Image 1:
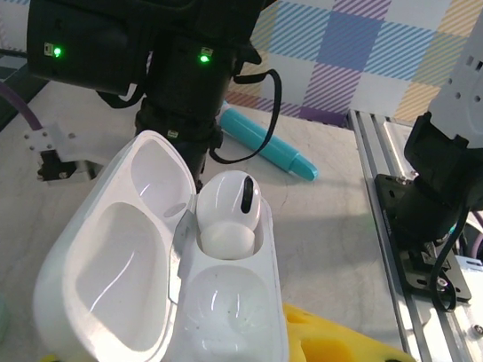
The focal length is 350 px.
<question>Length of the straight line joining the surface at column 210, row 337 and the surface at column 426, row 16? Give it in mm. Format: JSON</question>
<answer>{"value_mm": 681}</answer>
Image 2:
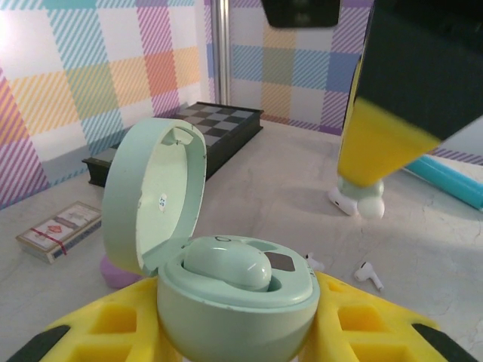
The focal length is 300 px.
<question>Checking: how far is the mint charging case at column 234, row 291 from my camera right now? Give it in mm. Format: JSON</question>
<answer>{"value_mm": 59}</answer>
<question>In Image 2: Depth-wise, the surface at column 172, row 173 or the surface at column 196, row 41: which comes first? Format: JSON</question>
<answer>{"value": "surface at column 172, row 173"}</answer>
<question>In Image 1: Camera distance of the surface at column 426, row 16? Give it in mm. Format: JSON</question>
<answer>{"value_mm": 592}</answer>
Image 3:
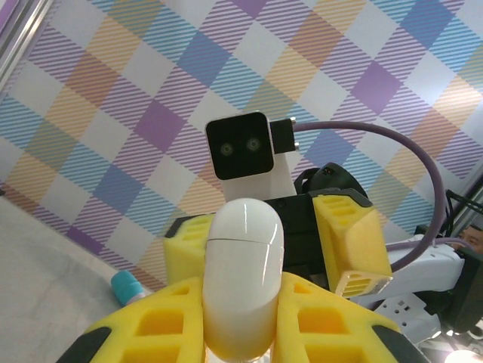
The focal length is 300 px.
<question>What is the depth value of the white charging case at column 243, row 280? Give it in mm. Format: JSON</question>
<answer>{"value_mm": 71}</answer>
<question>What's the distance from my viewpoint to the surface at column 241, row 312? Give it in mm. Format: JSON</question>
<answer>{"value_mm": 69}</answer>
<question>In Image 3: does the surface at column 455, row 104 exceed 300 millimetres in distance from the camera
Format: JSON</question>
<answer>{"value": true}</answer>
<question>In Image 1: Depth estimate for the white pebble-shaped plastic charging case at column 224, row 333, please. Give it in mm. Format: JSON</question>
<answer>{"value_mm": 60}</answer>
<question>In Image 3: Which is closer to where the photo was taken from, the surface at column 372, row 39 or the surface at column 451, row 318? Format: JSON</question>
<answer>{"value": "surface at column 451, row 318"}</answer>
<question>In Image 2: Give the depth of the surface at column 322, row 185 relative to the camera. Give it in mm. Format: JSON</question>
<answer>{"value_mm": 485}</answer>
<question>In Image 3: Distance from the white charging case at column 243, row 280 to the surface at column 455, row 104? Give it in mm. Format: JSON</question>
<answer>{"value_mm": 825}</answer>
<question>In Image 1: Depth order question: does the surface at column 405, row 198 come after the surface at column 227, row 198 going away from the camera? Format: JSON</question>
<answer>{"value": true}</answer>
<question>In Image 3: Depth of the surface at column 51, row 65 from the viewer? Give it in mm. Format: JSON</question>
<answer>{"value_mm": 638}</answer>
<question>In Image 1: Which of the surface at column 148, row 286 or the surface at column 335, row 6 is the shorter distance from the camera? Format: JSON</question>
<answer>{"value": "surface at column 148, row 286"}</answer>
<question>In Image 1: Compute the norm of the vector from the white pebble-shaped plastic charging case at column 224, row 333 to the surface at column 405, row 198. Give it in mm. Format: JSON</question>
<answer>{"value_mm": 411}</answer>
